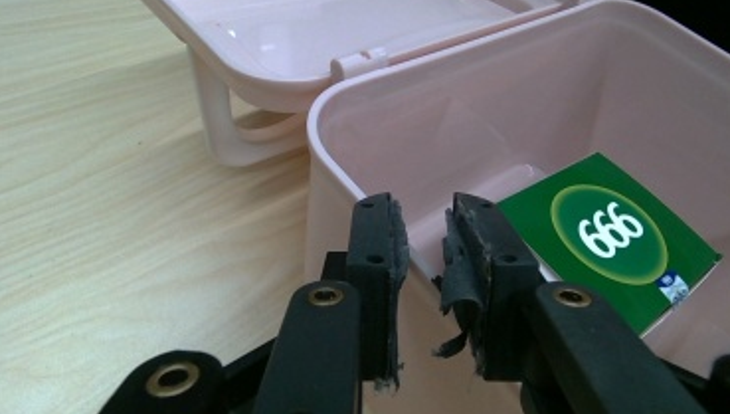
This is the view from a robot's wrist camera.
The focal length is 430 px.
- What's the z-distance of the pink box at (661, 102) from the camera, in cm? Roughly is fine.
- About 23 cm from the camera.
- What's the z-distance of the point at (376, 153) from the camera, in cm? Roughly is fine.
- About 18 cm from the camera.
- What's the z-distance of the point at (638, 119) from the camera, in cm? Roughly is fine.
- About 25 cm from the camera.
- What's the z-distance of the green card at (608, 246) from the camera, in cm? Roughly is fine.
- About 18 cm from the camera.
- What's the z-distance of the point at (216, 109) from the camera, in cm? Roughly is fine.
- About 22 cm from the camera.
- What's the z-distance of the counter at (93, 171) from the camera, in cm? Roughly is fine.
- About 26 cm from the camera.
